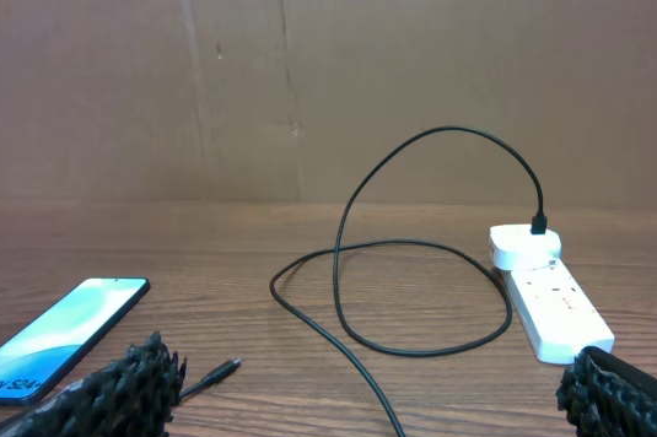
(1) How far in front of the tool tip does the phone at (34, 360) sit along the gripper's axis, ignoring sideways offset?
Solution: Roughly 17.8 centimetres.
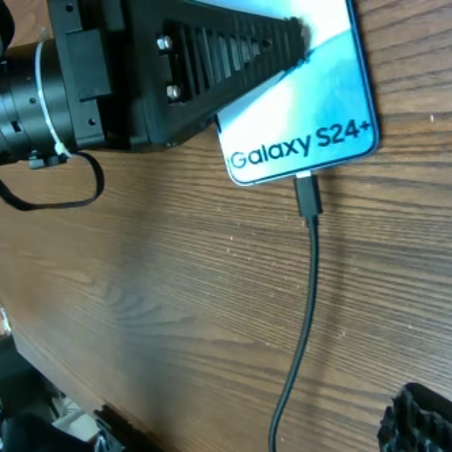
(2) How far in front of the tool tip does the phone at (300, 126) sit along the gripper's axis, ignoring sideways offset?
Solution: Roughly 15.9 centimetres.
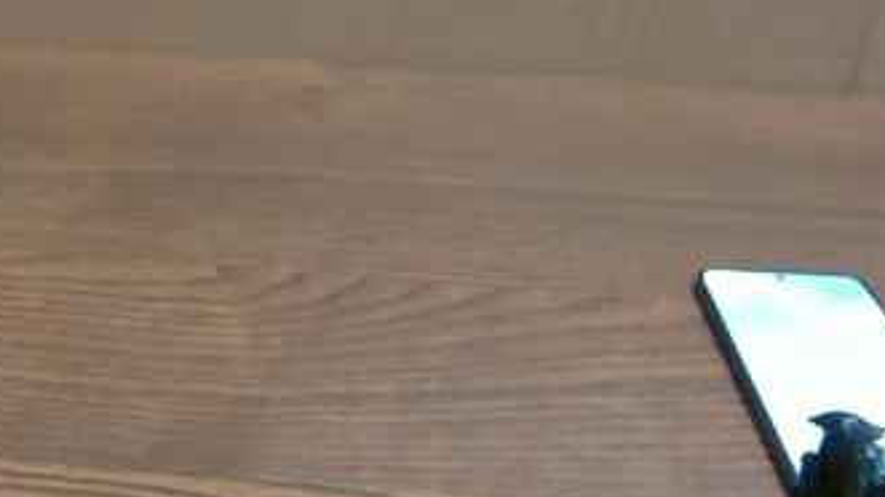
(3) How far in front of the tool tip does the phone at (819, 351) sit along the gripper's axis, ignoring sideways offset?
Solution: Roughly 21.7 centimetres.
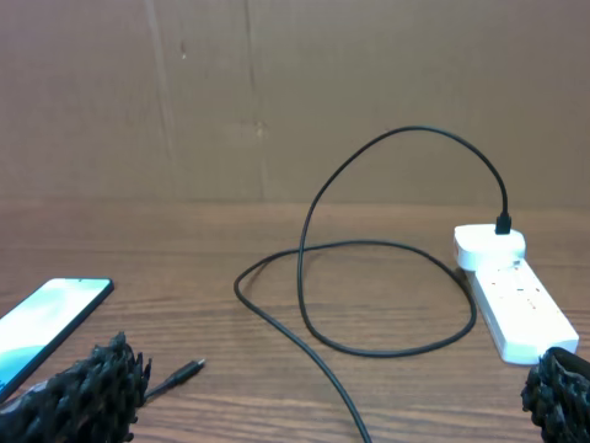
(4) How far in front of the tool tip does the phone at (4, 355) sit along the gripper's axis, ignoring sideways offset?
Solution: Roughly 18.4 centimetres.
